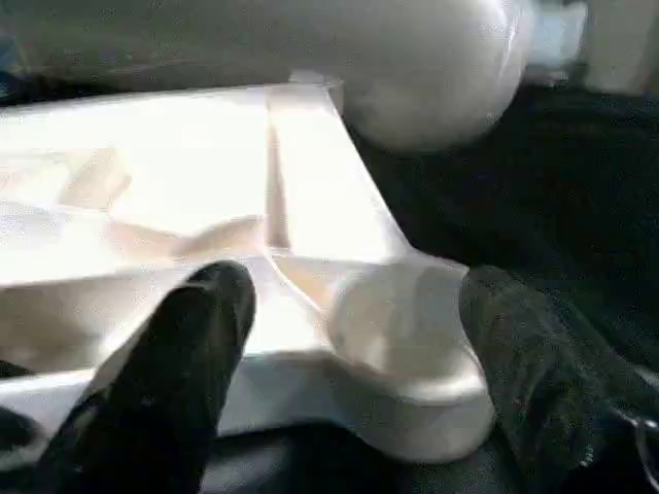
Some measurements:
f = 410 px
1. If I'm looking through this camera, how far away is the point at <592, 414> in centimeters?
The point at <592, 414> sits about 5.9 centimeters away.
2. The point at <548, 388> and the point at <599, 445>: distance in centimeters?
Roughly 1.2 centimeters in a straight line.
3. how far is the point at <136, 373> from the point at <592, 414> in real life
Report lengths in centimeters.
Best guess: 7.1 centimeters.
4. Tell me the distance from the viewpoint to the point at <148, 392>. Report lengths in centimeters.
6.3 centimeters.
5. From where this photo was taken, how far away is the point at <599, 445> in centimeters?
I'd estimate 5.7 centimeters.
6. Distance of the point at <137, 352> from the lens in centimeters?
Roughly 6.9 centimeters.
7. distance the point at <148, 392> and the point at <137, 352>
Report lengths in centimeters.
roughly 0.9 centimeters
